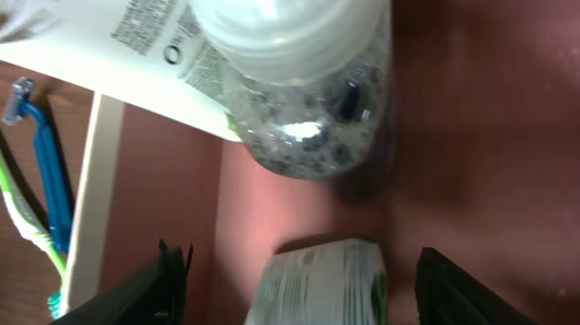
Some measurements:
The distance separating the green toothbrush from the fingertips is 20.5 cm.
